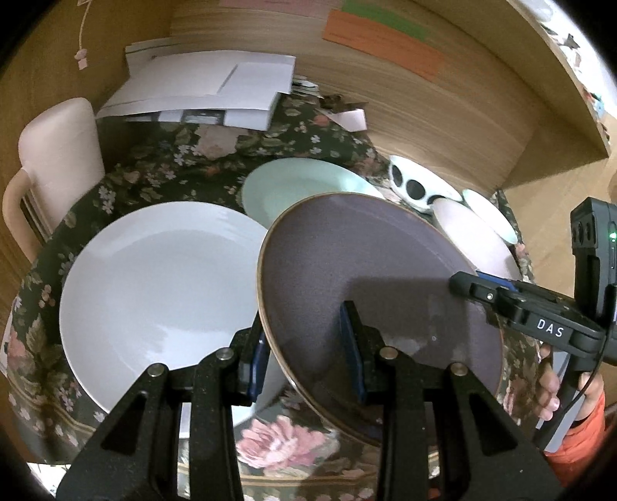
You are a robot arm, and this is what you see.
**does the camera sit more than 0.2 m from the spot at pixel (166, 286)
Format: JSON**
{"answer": false}

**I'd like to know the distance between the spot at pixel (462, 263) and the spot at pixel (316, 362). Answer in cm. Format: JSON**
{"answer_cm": 16.6}

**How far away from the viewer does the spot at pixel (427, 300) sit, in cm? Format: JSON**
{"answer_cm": 16.2}

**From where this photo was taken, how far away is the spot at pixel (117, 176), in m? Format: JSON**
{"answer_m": 0.168}

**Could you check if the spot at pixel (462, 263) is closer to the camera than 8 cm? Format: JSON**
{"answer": false}

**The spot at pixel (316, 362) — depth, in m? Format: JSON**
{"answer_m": 0.099}

